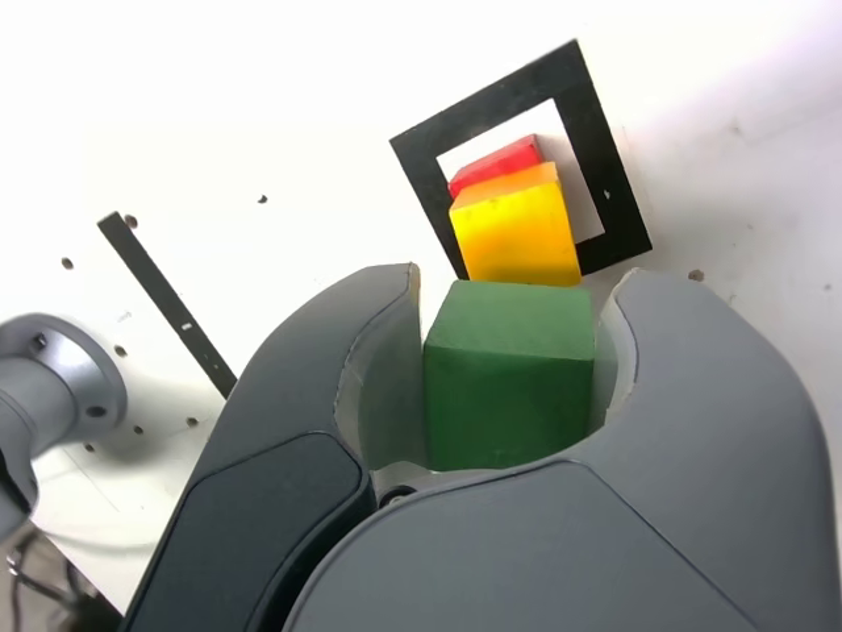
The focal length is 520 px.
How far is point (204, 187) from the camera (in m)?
0.291
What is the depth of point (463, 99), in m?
0.244
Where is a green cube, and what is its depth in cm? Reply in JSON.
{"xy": [509, 345], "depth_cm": 11.9}
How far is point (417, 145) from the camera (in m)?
0.258
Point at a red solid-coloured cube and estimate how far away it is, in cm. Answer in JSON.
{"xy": [521, 154], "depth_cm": 21.3}
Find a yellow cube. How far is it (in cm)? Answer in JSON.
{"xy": [509, 220], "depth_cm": 18.4}
